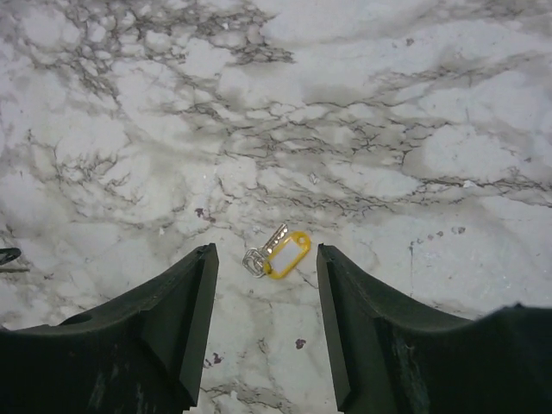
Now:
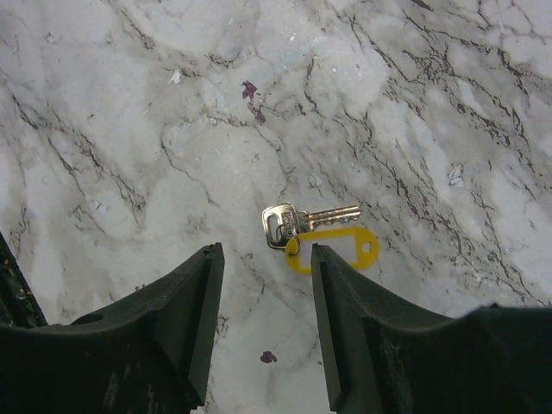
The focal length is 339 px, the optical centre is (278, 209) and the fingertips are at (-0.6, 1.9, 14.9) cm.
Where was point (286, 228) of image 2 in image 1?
[258, 260]
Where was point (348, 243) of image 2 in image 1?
[292, 244]
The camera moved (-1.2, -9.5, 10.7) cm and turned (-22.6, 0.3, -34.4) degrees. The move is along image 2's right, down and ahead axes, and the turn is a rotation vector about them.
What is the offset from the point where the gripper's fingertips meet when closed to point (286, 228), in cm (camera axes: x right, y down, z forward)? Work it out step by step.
Same point in image 1: (258, 260)
Lens distortion: small
Corrected for the turn = (258, 260) rotated by (22.6, -0.3, 34.4) degrees = (270, 111)
Shift in y = 111 - 228 = -117 px
Pixels from centre = 111 - 209 = -98 px
Depth = (focal length * move down - pixels from centre * move ahead) / shift = (339 * (-9.5) - (-98) * 10.7) / (-117) = (-3220.5 - (-1048.6)) / (-117) = -2171.9 / (-117) = 18.6 cm
Right of the camera = (x - centre x) * depth / focal length = (286 - 278) * 18.6 / 339 = 0.4 cm
Down from the camera = (y - centre y) * depth / focal length = (228 - 209) * 18.6 / 339 = 1.0 cm
From the fingertips = (right, down, depth) - fingertips = (0.4, 1.0, 18.6) - (-0.6, 1.9, 14.9) = (1.0, -0.9, 3.7) cm
Would the fingertips close on that exact spot? no
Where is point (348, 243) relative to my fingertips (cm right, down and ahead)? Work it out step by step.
Same point in image 1: (292, 244)
Lens distortion: small
Corrected for the turn = (292, 244) rotated by (22.6, -0.3, 34.4) degrees = (308, 117)
Shift in y = 117 - 243 = -126 px
Pixels from centre = 117 - 209 = -92 px
Depth = (focal length * move down - pixels from centre * move ahead) / shift = (339 * (-9.5) - (-92) * 10.7) / (-126) = (-3220.5 - (-984.4)) / (-126) = -2236.1 / (-126) = 17.7 cm
Right of the camera = (x - centre x) * depth / focal length = (348 - 278) * 17.7 / 339 = 3.7 cm
Down from the camera = (y - centre y) * depth / focal length = (243 - 209) * 17.7 / 339 = 1.8 cm
From the fingertips = (right, down, depth) - fingertips = (3.7, 1.8, 17.7) - (-0.6, 1.9, 14.9) = (4.3, -0.1, 2.8) cm
Would the fingertips close on that exact spot? no
